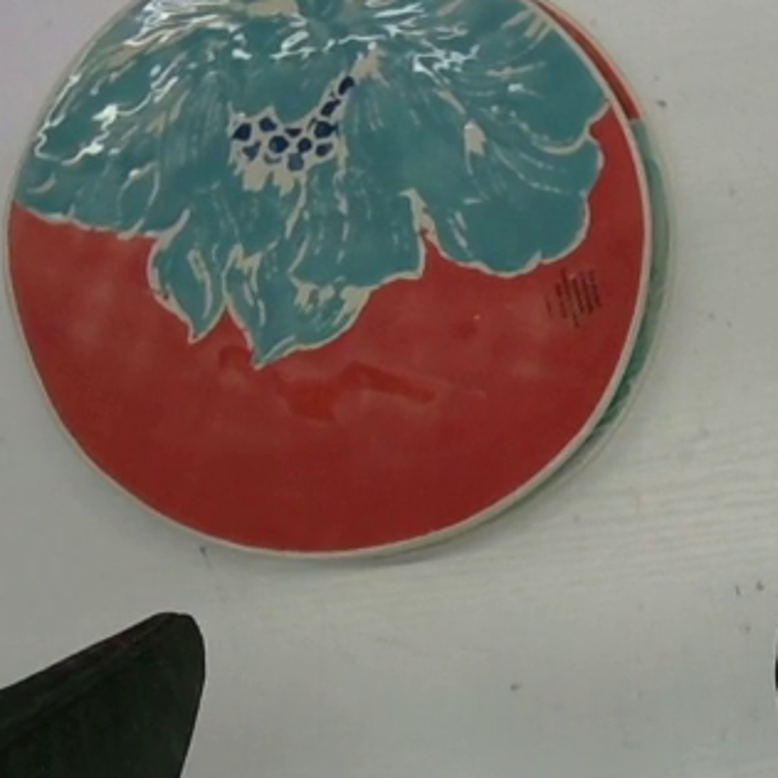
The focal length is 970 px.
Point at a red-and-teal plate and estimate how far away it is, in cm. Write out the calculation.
Location: (319, 245)
Edge pixels: (8, 244), (653, 244)
Size in pixels = 653 − 8 = 645 px
Physical size ≈ 21.7 cm
Distance from the camera = focal length × physical size ÷ size in pixels = 970 × 21.7 ÷ 645 = 32.6 cm
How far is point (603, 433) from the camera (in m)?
0.338
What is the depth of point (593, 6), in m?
0.360
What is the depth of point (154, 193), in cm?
33.1
